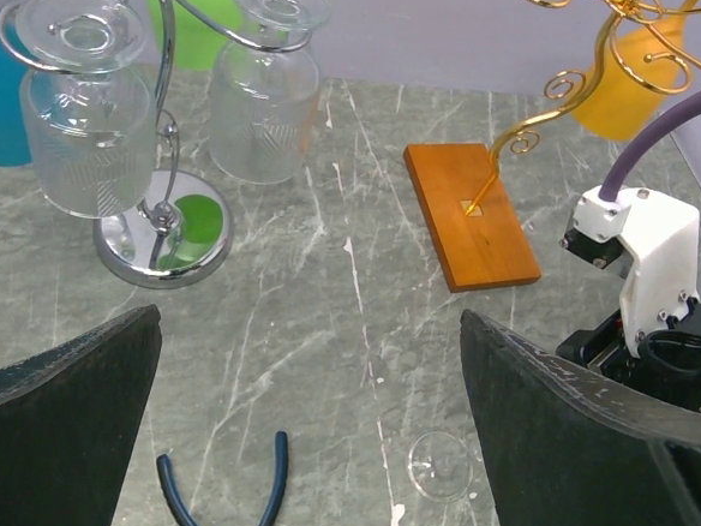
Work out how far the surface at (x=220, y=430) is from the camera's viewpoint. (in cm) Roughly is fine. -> Approximately 49cm.
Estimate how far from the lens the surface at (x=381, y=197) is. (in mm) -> Approximately 670mm.
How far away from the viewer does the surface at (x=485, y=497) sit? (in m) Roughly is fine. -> Approximately 0.52m.
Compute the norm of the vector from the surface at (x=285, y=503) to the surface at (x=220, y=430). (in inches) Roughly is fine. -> Approximately 4in.
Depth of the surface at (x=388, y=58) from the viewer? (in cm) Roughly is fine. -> Approximately 75cm.
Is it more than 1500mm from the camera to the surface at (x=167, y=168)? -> No.
